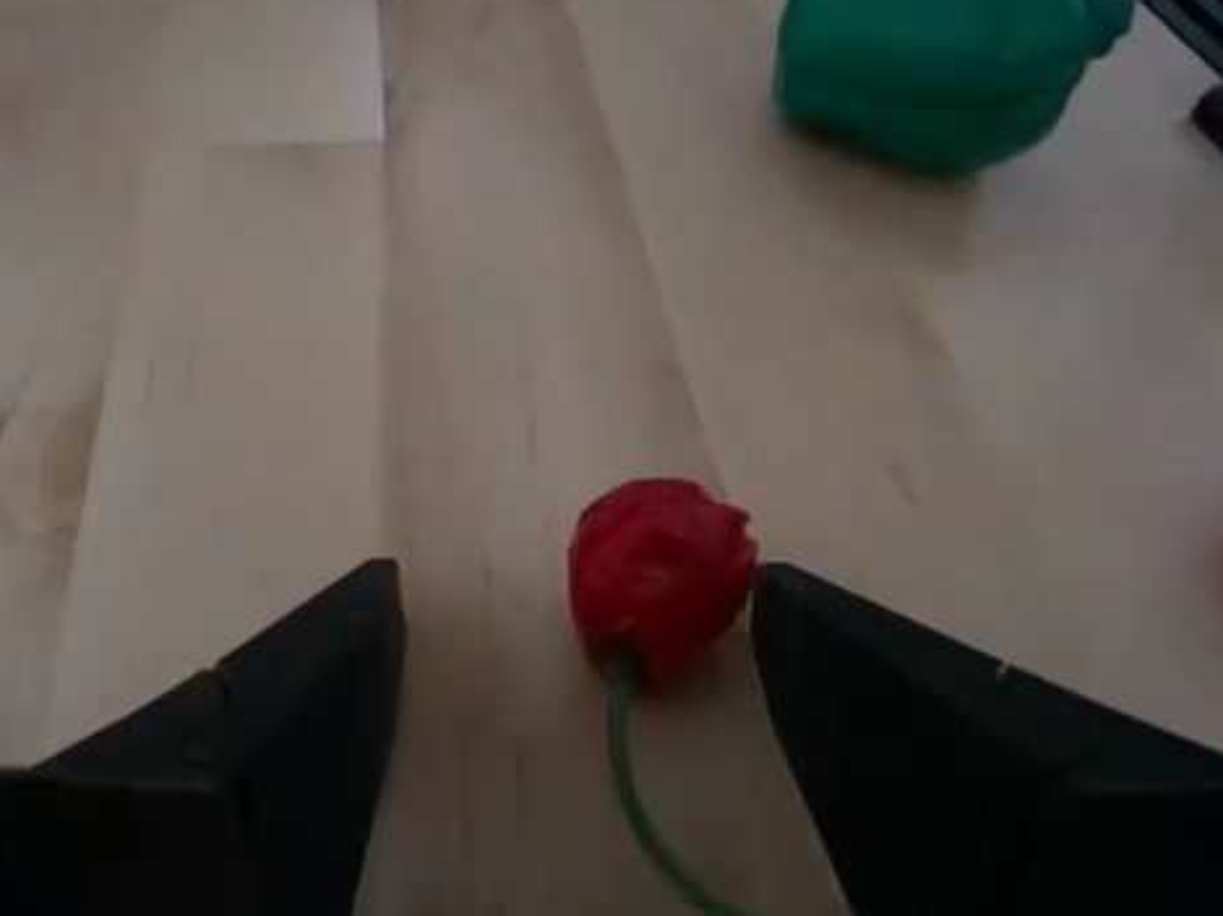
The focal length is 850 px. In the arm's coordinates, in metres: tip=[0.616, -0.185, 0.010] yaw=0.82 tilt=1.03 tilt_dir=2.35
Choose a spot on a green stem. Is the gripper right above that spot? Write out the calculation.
Green stem: at (684, 880)
Spot straight below the gripper: (579, 609)
Error right in the picture ≈ 0.011 m
Error up in the picture ≈ -0.031 m
Picture right, in the arm's axes = (cos(yaw), sin(yaw)) = (cos(0.82), sin(0.82)) = (0.682, 0.731)
Picture up, in the arm's axes = (-sin(yaw), cos(yaw)) = (-0.731, 0.682)
Move = error right × picture right + error up × picture up = 0.011 × (0.682, 0.731) + (-0.031) × (-0.731, 0.682) = (0.030, -0.013) m
New position = tip + move = (0.616, -0.185) + (0.030, -0.013) = (0.646, -0.198) m
Distance to move = √(0.030² + (-0.013)²) = 0.033 m
Lined up (within 0.02 m)? 0.033 ≥ 0.02, so no
